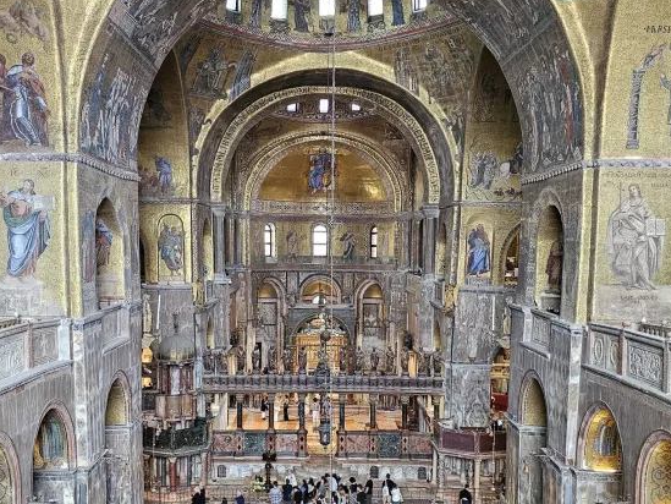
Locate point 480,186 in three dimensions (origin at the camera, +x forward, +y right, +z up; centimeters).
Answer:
(2491, 499, 224)

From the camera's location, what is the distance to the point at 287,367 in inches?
1383

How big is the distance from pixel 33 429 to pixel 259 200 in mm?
29348

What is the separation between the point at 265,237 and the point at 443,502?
20896 millimetres

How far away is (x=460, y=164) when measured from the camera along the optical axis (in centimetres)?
2510

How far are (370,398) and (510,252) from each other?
1005 centimetres

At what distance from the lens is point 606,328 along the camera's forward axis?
42.2 ft

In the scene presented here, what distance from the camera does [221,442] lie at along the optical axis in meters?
25.5

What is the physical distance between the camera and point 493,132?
80.8ft

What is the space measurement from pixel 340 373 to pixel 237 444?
20.1ft

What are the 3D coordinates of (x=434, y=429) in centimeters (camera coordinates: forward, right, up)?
(2624, 364, -658)

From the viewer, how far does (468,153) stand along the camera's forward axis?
24.9 meters

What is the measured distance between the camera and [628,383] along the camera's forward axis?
11.8 meters

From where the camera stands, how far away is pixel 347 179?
1658 inches

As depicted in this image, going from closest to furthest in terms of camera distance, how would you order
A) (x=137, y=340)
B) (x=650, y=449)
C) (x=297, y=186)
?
(x=650, y=449), (x=137, y=340), (x=297, y=186)

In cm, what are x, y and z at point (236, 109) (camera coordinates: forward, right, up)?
(2717, -379, 540)

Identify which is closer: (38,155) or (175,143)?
(38,155)

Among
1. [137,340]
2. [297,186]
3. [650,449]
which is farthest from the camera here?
[297,186]

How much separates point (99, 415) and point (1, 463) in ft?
12.0

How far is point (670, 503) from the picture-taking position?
11.7m

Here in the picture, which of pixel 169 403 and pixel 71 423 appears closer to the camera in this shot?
pixel 71 423

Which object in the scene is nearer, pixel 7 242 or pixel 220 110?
pixel 7 242

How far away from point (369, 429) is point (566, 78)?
54.8 feet
